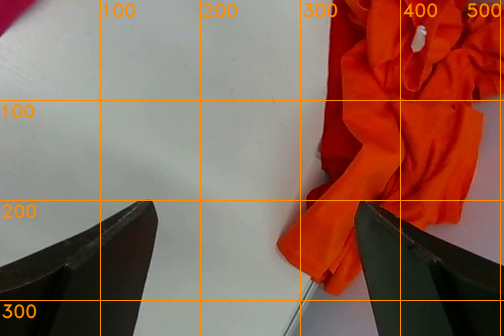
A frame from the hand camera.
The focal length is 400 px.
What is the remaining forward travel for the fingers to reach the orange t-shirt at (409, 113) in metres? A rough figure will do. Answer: I'd say 0.26 m.
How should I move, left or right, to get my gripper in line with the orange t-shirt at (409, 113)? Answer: Going by the photo, right.
